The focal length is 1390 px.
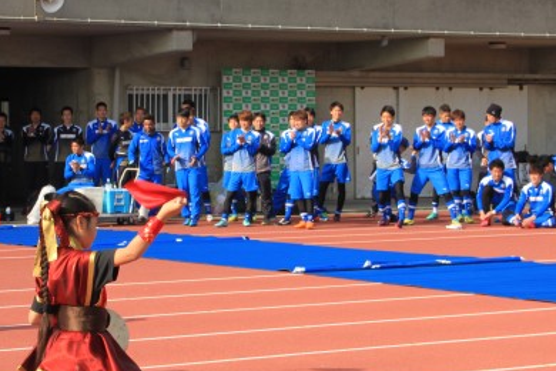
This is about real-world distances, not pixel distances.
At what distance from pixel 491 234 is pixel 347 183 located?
18.8ft

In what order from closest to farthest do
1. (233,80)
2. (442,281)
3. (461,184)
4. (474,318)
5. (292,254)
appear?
(474,318)
(442,281)
(292,254)
(461,184)
(233,80)

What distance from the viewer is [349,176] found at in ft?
85.6

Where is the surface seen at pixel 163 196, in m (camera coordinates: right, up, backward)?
(-0.53, -0.05, -6.40)

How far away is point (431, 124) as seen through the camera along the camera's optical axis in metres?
22.8

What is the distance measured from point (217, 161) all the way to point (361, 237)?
7.43 meters

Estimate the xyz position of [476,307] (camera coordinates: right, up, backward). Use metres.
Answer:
(1.77, -1.08, -12.44)

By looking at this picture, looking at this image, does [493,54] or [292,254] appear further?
[493,54]

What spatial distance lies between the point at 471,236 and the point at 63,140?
785cm

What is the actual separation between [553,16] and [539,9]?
1.24 feet

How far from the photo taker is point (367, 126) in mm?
28583

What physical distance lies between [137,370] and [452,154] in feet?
54.8

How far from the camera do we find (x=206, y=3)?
79.3 ft

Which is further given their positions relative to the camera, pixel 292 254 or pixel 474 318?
pixel 292 254

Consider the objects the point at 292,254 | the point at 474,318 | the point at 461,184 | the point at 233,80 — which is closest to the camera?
the point at 474,318

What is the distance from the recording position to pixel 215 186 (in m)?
25.0

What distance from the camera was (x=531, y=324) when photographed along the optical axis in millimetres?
11414

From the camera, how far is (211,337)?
10.9m

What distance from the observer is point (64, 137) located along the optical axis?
24.3 meters

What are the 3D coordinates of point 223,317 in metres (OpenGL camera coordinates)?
(-0.47, -1.14, -12.01)

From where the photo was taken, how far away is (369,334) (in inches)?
432

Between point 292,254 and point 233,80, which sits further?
point 233,80

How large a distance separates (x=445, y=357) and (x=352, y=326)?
164cm
